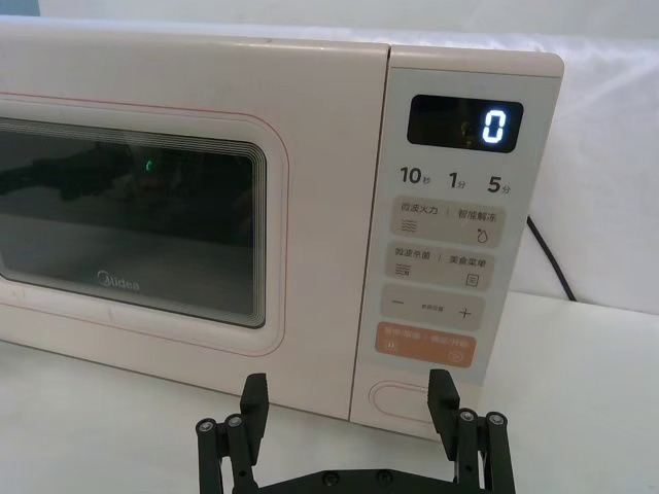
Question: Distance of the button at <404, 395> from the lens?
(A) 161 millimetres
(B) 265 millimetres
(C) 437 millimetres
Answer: B

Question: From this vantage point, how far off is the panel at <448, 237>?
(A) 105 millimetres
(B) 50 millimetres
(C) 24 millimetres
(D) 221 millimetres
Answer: D

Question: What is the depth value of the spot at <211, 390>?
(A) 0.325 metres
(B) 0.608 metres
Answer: A

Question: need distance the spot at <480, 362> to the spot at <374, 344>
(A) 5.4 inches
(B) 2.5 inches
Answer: B

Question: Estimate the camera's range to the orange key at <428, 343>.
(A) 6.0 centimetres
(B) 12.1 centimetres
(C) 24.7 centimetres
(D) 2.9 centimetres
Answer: C

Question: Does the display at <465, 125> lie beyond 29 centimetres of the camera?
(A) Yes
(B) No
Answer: B

